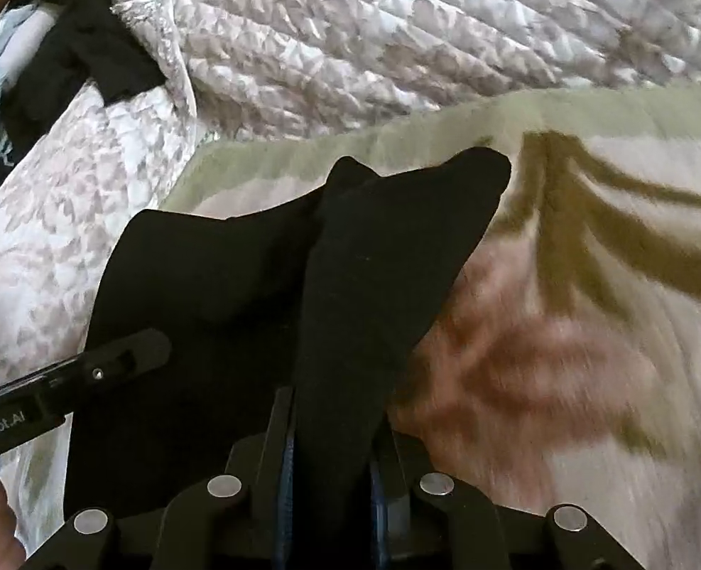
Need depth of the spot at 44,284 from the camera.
Estimated at 35.8 cm.

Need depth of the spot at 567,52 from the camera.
Estimated at 29.1 cm.

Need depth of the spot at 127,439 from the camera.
Estimated at 16.5 cm.

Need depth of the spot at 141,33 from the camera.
Estimated at 41.9 cm.

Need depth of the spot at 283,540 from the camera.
Estimated at 6.5 cm.

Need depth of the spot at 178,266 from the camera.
Estimated at 19.4 cm.

